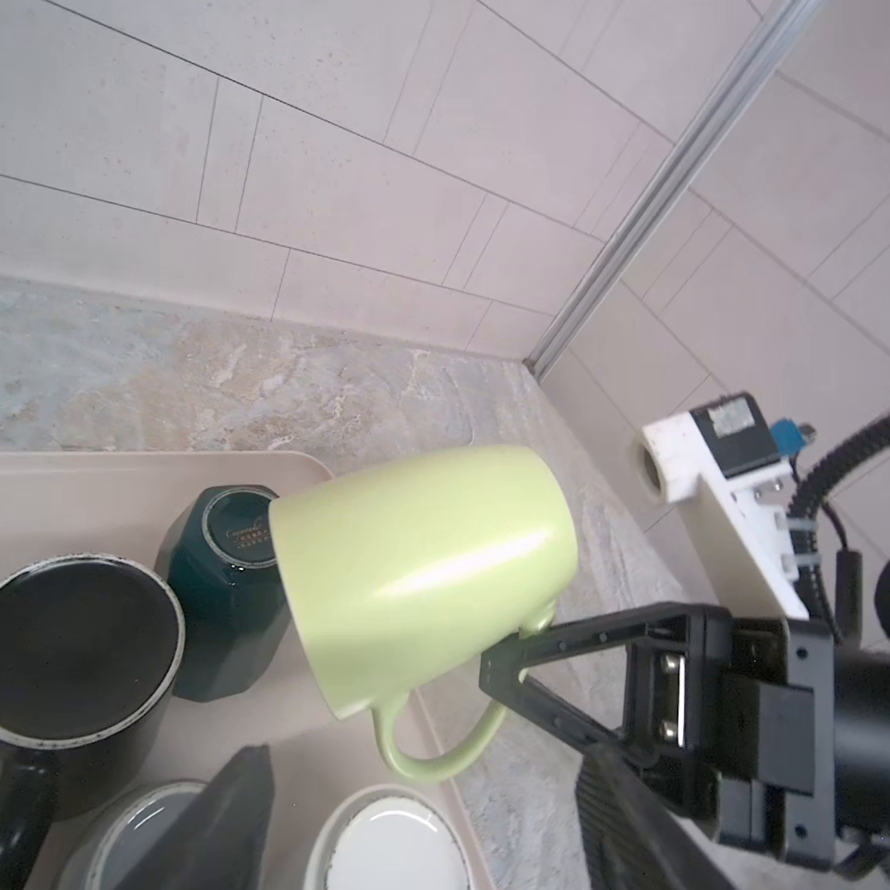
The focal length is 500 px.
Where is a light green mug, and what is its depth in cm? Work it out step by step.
Location: (426, 553)
Edge pixels: (306, 655), (573, 573)
Size in the image = sqrt((573 - 306)**2 + (655 - 573)**2) = 279 px
Real size ~ 10.1 cm
Distance = focal length * real size / size in the image = 500 * 10.1 / 279 = 18.1 cm
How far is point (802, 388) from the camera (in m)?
0.588
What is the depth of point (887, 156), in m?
0.527
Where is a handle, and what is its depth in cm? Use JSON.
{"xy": [14, 823], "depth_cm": 17.4}
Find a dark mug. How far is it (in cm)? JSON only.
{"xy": [69, 644], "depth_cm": 20.2}
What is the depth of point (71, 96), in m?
0.395
